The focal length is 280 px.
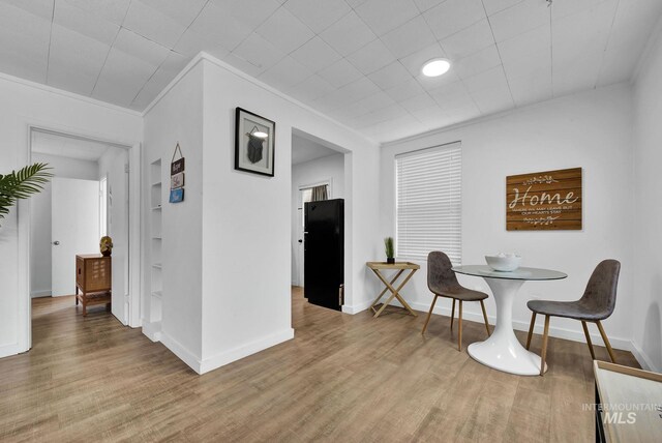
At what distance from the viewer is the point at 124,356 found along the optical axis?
2.56m

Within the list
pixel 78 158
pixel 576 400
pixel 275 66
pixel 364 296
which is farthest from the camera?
pixel 78 158

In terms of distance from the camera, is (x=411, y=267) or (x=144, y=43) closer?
(x=144, y=43)

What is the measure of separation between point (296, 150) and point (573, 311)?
426 centimetres

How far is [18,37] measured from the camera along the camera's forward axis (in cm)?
205

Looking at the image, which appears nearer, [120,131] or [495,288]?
[495,288]

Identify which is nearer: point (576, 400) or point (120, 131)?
point (576, 400)

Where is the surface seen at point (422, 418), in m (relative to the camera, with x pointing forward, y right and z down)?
(1.74, 0.57, 1.23)

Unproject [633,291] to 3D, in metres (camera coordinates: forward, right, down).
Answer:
(2.68, 2.90, 0.67)

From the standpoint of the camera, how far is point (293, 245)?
19.7 feet

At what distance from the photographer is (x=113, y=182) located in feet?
12.7

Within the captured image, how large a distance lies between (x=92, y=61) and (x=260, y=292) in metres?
2.44

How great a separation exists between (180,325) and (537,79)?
410 cm

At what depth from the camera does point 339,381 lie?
2.16 meters

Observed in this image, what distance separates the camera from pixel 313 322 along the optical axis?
358cm

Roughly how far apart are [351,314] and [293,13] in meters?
3.45

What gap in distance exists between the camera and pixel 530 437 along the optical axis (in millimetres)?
1585

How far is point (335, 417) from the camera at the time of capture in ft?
5.73

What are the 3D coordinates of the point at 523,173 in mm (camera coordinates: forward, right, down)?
(3291, 2275, -567)

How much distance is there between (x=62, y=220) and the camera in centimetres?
475

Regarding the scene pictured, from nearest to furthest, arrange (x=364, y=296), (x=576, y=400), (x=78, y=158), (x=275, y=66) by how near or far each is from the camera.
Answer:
1. (x=576, y=400)
2. (x=275, y=66)
3. (x=364, y=296)
4. (x=78, y=158)

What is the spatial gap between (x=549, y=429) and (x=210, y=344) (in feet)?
7.90

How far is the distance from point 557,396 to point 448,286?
1.41 meters
